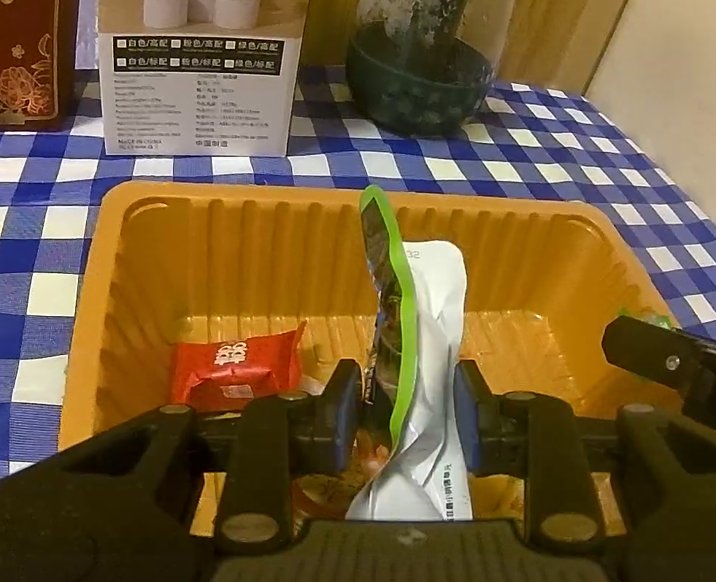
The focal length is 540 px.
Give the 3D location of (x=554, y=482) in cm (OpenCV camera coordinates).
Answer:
(2.7, 2.8, 7.1)

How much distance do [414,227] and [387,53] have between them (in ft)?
0.61

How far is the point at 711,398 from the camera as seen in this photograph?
129 millimetres

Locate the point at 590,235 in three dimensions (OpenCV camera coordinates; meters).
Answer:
(0.130, -0.030, 0.285)

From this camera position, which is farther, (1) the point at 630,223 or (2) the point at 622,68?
(2) the point at 622,68

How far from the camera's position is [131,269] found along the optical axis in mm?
220

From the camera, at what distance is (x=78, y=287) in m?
0.26

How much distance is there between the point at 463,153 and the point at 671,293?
20.4cm

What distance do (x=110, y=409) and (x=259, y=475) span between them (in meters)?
0.12

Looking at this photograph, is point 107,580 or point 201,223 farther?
point 201,223

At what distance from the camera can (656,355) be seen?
0.16 m

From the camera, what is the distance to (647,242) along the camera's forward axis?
403 mm

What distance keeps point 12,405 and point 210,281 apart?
4.58 inches

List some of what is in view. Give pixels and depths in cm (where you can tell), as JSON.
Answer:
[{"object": "white printed carton", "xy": [206, 17], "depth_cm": 28.6}, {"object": "red wrapped snack", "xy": [235, 366], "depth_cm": 22.1}, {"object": "orange ribbed plastic tray", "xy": [249, 222], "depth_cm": 24.9}, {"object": "dark green glass jar", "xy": [432, 32]}]

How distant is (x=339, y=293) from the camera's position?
0.28 meters

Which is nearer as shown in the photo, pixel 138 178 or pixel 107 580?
pixel 107 580

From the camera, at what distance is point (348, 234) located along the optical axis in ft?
0.86

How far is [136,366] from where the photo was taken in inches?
8.12
